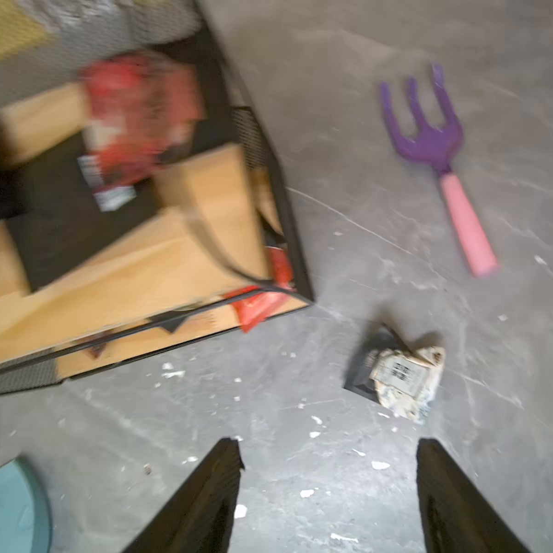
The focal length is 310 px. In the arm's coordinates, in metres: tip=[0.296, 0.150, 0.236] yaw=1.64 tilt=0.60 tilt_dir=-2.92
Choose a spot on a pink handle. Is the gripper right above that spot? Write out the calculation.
Pink handle: at (468, 224)
Where the gripper would land: (346, 359)
Error right in the picture ~ 0.120 m
Error up in the picture ~ 0.125 m
Picture right, in the arm's axes = (cos(yaw), sin(yaw)) = (cos(1.64), sin(1.64)) = (-0.069, 0.998)
Picture up, in the arm's axes = (-sin(yaw), cos(yaw)) = (-0.998, -0.069)
Move = error right * picture right + error up * picture up = 0.120 * (-0.069, 0.998) + 0.125 * (-0.998, -0.069) = (-0.133, 0.111) m
Goal = tip + move = (0.296, 0.150) + (-0.133, 0.111) = (0.163, 0.261) m
Distance to move = sqrt((-0.133)**2 + 0.111**2) = 0.173 m
Lined up (within 0.02 m)? 0.173 >= 0.02, so no
